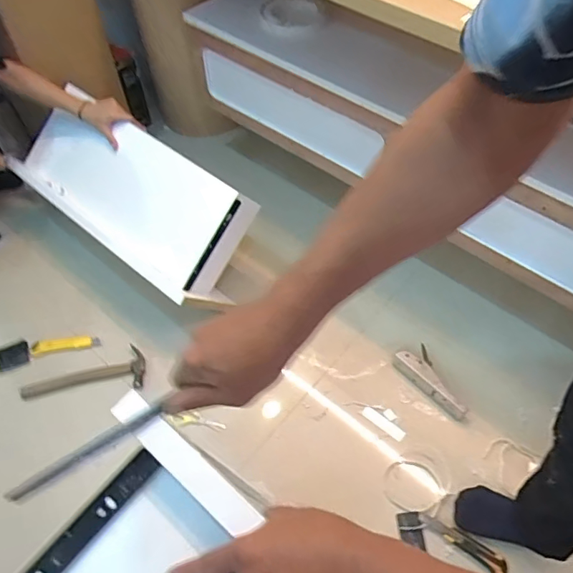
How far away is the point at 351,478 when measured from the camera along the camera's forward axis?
1.049m

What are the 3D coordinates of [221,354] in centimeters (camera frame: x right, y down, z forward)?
(-5.1, 5.5, 39.1)

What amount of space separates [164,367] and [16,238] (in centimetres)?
57.9

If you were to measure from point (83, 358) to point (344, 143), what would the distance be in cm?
84.4

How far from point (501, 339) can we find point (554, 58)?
1043mm

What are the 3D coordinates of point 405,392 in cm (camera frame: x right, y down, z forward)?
(28.7, 25.5, 115.6)

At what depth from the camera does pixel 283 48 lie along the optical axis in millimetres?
1167

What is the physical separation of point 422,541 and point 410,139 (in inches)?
35.70

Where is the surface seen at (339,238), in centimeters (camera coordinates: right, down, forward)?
(3.9, -3.5, 35.3)

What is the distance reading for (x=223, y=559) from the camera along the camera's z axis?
1.149 feet

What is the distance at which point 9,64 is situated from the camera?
1155mm

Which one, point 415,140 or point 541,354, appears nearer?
point 415,140

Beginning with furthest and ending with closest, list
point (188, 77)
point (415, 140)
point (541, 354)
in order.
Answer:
point (188, 77), point (541, 354), point (415, 140)

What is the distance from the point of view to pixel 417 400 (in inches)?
45.14

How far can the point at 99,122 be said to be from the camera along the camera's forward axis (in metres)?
1.257

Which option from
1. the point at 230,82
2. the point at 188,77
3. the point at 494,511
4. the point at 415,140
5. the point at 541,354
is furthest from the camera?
the point at 188,77

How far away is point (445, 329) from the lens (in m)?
1.205

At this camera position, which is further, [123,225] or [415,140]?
[123,225]

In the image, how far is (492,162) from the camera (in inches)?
12.47

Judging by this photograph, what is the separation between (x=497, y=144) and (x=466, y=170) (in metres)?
0.024

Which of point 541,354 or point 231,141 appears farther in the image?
point 231,141

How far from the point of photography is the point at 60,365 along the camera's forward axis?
47.04 inches

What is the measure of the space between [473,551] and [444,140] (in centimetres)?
92.7
